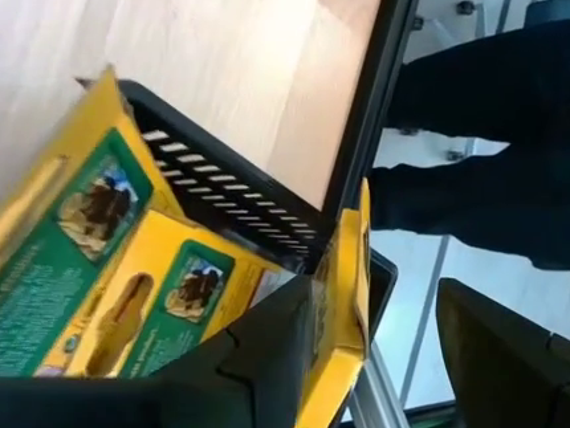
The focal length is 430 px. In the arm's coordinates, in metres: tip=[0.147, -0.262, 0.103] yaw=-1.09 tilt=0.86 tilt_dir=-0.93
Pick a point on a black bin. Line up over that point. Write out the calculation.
Black bin: at (236, 188)
Going straight down, the gripper lands at: (215, 244)
Error right in the image ≈ 0.012 m
Error up in the image ≈ 0.019 m
Image right, in the arm's axes = (cos(yaw), sin(yaw)) = (cos(-1.09), sin(-1.09)) = (0.462, -0.887)
Image up, in the arm's axes = (-sin(yaw), cos(yaw)) = (0.887, 0.462)
Move = error right · image right + error up · image up = 0.012 · (0.462, -0.887) + 0.019 · (0.887, 0.462) = (0.022, -0.002) m
Target = tip + move = (0.147, -0.262) + (0.022, -0.002) = (0.169, -0.264) m
Distance to move = √(0.022² + (-0.002)²) = 0.022 m
Lined up already (within 0.02 m)? 0.022 ≥ 0.02, so no
